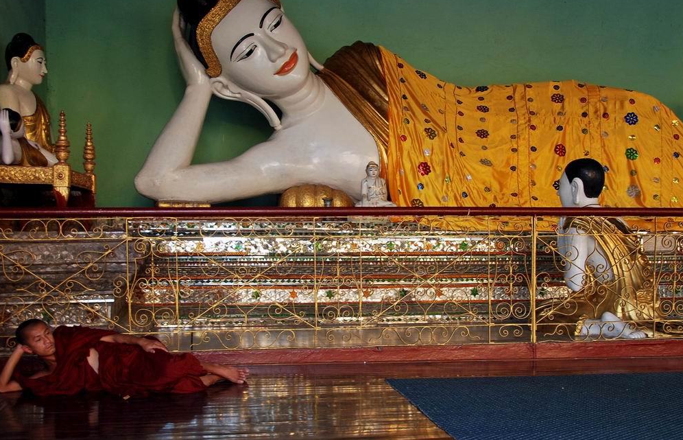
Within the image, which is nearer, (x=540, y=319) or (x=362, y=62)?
(x=540, y=319)

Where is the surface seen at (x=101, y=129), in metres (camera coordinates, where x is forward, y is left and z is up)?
(5.53, 1.80, 0.68)

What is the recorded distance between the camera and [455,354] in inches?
132

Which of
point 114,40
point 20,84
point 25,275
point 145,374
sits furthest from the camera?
point 114,40

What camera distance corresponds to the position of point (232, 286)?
4.01 metres

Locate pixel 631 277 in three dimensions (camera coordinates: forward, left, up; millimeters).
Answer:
(3550, -1462, -290)

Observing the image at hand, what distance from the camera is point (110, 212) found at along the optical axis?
328 centimetres

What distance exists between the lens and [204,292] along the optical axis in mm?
4101

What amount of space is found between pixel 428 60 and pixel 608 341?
3096 mm

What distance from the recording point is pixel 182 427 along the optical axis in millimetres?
2368

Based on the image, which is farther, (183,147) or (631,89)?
(631,89)

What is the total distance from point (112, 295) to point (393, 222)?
1644mm

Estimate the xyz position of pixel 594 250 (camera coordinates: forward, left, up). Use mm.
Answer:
(3578, -1278, -156)

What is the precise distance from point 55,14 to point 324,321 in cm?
331

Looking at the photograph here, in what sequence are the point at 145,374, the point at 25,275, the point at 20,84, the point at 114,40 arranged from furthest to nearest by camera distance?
the point at 114,40 > the point at 20,84 > the point at 25,275 > the point at 145,374

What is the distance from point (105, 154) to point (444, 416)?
156 inches

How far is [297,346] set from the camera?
343 centimetres

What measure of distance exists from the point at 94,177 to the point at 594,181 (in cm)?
286

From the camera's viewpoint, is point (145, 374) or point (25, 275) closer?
point (145, 374)

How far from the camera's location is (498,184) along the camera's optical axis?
15.7 feet

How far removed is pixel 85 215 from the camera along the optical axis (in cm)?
333

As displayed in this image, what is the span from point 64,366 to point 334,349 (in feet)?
3.77

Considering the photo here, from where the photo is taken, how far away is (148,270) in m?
4.03
